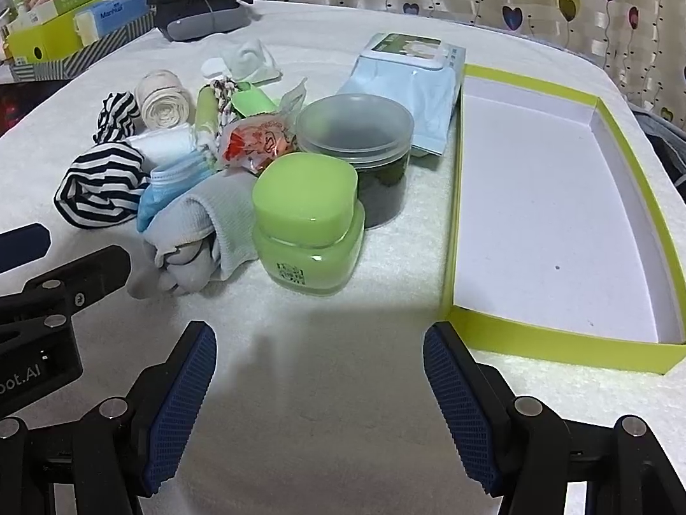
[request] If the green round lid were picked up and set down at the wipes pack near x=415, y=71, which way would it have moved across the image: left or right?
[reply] Right.
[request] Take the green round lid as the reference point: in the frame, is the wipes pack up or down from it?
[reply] Up.
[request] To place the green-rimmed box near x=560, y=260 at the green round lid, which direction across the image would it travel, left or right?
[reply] Left.
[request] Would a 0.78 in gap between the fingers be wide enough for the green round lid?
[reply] No.
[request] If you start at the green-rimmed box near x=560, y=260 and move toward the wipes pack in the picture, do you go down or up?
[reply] Up.
